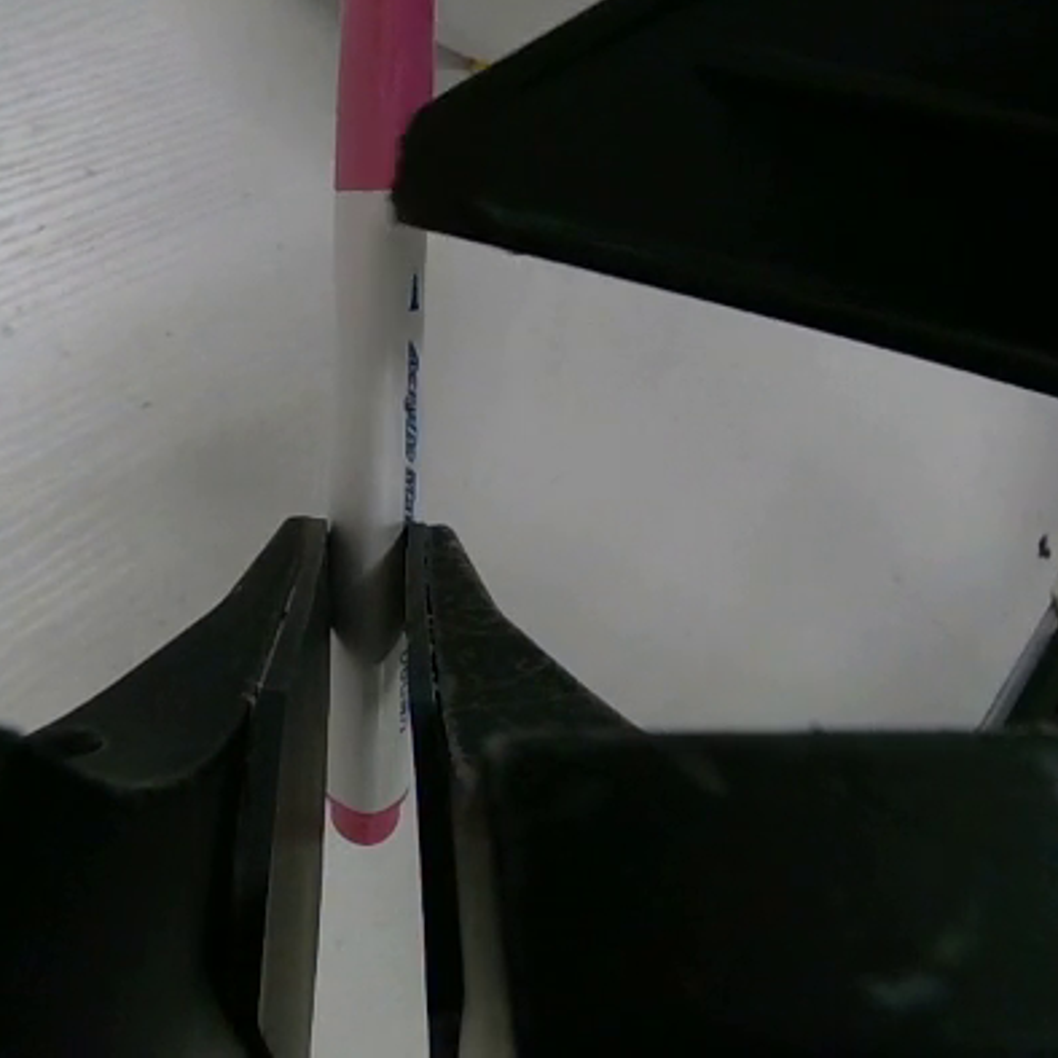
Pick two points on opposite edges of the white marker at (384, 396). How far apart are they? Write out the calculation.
Physical size: about 1.1 cm
Edges: (337, 395), (417, 398)
Size in the image = sqrt((417 - 337)^2 + (398 - 395)^2) = 80 px
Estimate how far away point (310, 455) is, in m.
0.299
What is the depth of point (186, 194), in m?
0.291
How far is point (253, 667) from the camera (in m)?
0.092
